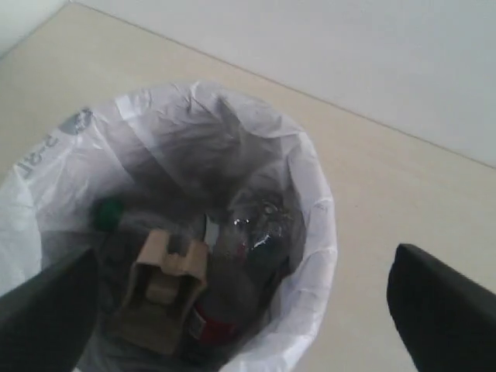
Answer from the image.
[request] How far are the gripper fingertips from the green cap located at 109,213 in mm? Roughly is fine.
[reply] 293 mm
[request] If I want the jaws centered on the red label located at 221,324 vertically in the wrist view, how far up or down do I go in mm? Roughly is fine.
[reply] down 181 mm
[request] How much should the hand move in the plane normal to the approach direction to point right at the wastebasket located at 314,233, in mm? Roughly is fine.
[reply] right 44 mm; down 50 mm
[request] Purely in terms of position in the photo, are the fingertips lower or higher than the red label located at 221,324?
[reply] higher
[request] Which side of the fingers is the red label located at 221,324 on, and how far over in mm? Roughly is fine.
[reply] left 21 mm
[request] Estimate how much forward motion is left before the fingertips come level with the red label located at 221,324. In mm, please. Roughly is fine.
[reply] 177 mm
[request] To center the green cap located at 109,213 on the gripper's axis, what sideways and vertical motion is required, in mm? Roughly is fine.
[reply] left 133 mm; down 101 mm
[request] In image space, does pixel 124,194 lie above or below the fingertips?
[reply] above
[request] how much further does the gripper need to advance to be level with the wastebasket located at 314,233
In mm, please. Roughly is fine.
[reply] 110 mm
